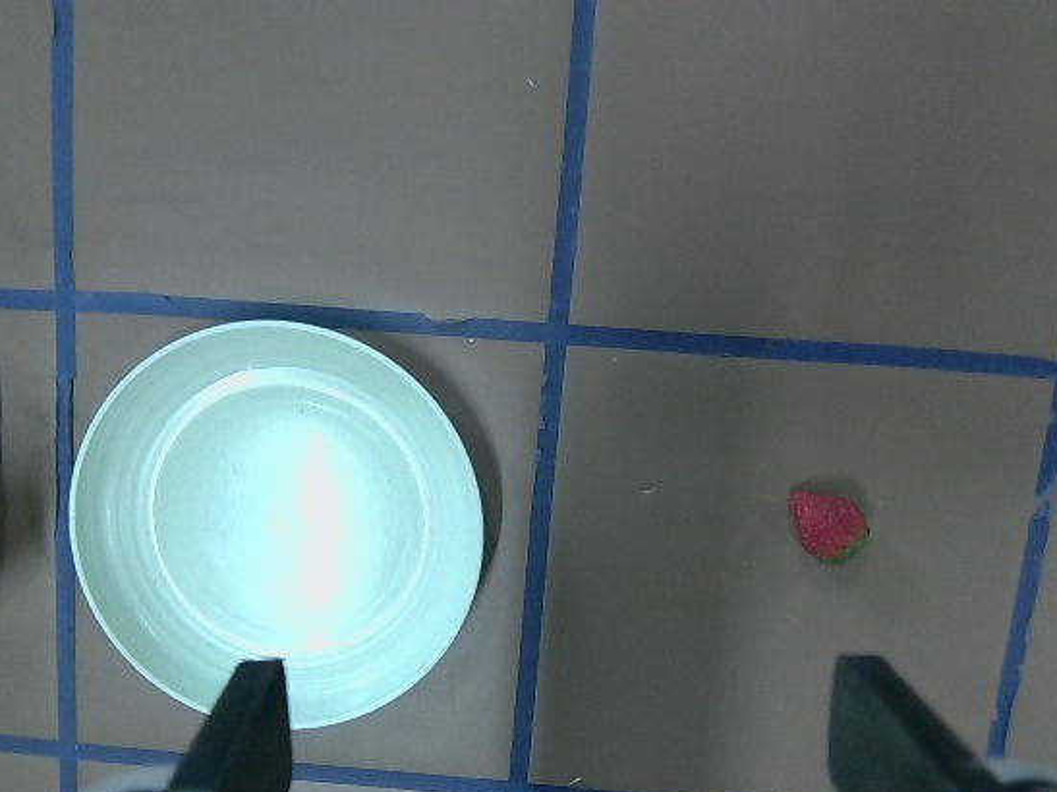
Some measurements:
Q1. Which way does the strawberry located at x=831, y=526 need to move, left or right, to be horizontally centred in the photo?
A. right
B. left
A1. B

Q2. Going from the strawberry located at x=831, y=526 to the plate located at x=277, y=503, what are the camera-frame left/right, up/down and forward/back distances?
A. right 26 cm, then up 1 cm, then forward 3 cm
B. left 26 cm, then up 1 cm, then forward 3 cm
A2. B

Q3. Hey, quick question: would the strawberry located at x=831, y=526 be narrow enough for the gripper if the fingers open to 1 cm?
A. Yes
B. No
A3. B

